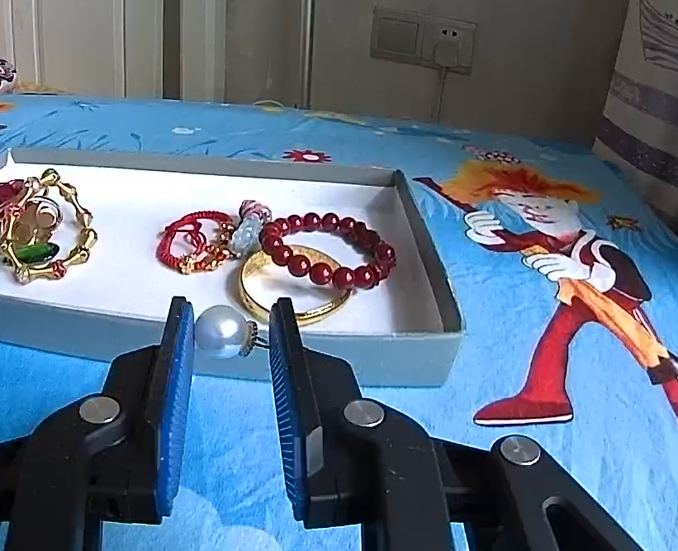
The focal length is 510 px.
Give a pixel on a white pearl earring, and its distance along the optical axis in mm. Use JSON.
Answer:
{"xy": [221, 331], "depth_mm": 122}

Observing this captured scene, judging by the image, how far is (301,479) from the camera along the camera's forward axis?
72 millimetres

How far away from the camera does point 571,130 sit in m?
0.80

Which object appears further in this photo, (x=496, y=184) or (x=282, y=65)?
(x=282, y=65)

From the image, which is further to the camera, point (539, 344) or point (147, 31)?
point (147, 31)

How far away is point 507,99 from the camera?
2.623 ft

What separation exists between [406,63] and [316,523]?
0.84m

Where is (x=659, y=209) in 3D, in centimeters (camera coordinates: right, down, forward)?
(36.5, -5.4, 48.9)

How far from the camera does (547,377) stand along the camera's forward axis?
9.40 inches

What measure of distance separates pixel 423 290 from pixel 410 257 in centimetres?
3.2

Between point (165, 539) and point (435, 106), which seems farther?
point (435, 106)

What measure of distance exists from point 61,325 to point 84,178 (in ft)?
0.55

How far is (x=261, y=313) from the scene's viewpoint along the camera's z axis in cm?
24.3

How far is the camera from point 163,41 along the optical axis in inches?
32.71

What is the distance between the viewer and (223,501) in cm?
16.7

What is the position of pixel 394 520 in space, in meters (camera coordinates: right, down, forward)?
(0.008, 0.031, 0.060)

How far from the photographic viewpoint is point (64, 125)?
1.421 ft

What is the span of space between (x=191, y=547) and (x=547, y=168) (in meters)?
0.47

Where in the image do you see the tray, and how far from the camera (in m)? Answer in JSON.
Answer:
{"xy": [143, 330], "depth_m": 0.195}
